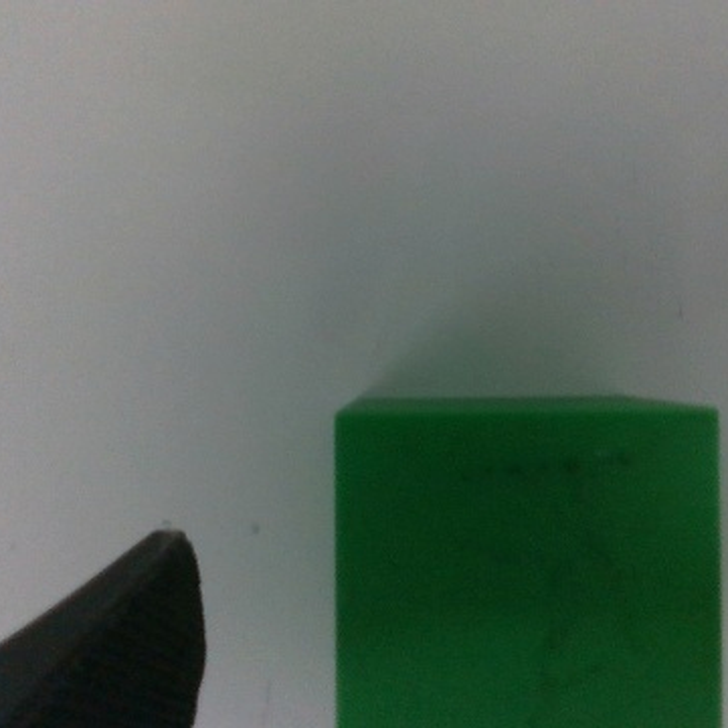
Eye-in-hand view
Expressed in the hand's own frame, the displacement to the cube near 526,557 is 0.6 centimeters right, 0.6 centimeters up and 0.2 centimeters forward.
